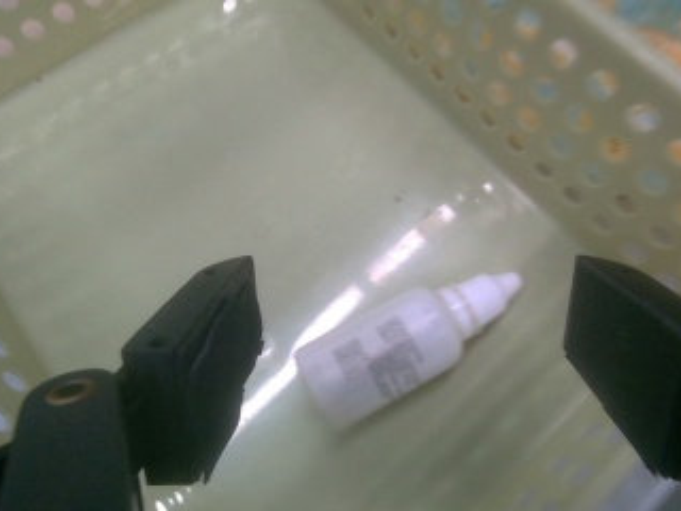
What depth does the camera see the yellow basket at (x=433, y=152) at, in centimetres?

I'd say 20.4 centimeters.

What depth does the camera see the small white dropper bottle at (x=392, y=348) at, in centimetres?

I'd say 14.9 centimeters.

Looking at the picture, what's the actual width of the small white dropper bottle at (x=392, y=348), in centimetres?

2.8 centimeters wide.

